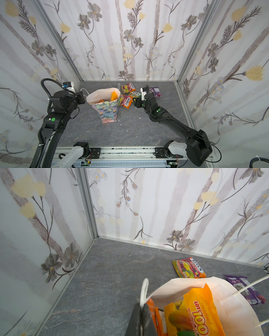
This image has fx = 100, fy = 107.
Q: Next: the spot at <190, 291> or the spot at <96, 233>, which is closer to the camera?
A: The spot at <190, 291>.
Q: Next: the spot at <185, 199> or the yellow mango packet @ <197, 314>, which is closer to the camera?
A: The yellow mango packet @ <197, 314>.
Q: Next: the spot at <199, 271> or the spot at <192, 240>, which is closer to the camera?
A: The spot at <199, 271>.
Q: Next: the spot at <139, 273> or the spot at <68, 330>, which is closer to the camera?
A: The spot at <68, 330>.
Q: Compute the norm of the vector from the spot at <96, 233> to the yellow mango packet @ <197, 314>.
A: 60.0 cm.
Q: Give the 3D distance separating the spot at <192, 240> and the spot at <139, 273>.
A: 37.6 cm.
